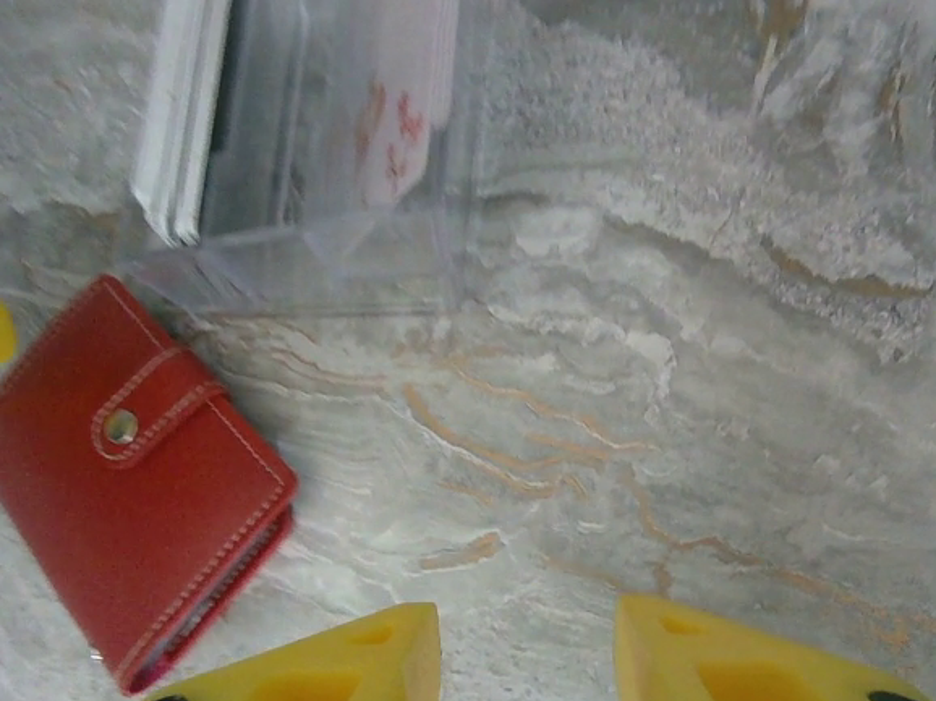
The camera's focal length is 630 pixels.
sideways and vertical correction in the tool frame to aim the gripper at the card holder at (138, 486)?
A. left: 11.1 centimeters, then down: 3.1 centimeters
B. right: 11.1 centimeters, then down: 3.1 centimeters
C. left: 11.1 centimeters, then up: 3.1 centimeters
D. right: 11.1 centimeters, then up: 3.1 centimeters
A
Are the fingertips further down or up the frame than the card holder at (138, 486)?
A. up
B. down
B
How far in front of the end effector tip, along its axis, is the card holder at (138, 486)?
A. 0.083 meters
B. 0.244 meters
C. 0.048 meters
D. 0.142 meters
A
